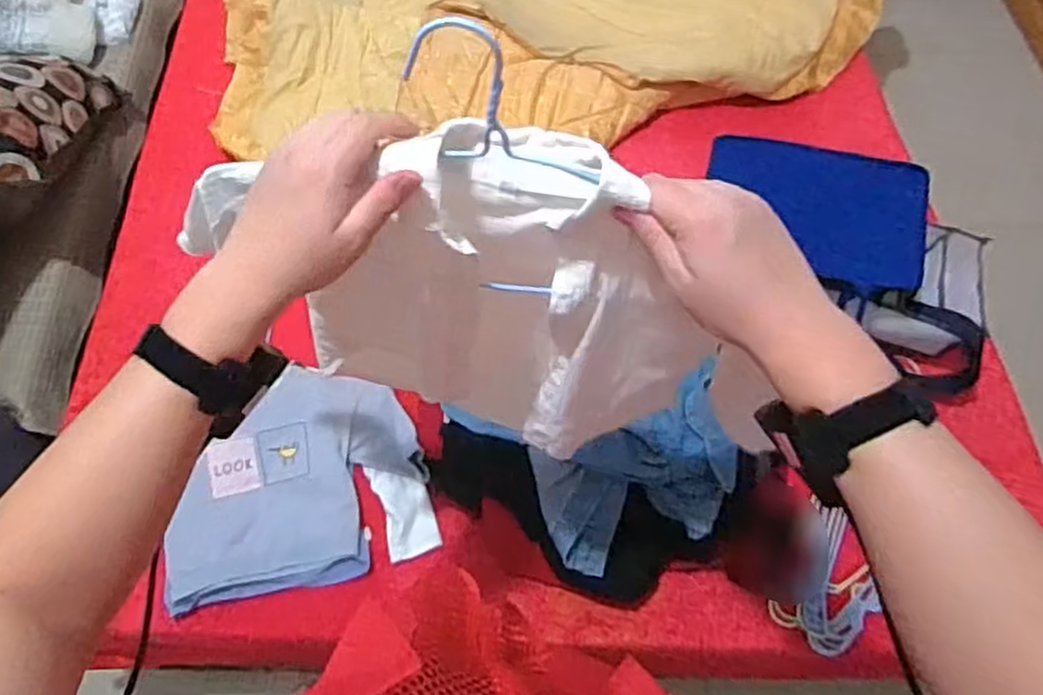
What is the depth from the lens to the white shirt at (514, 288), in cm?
60.9
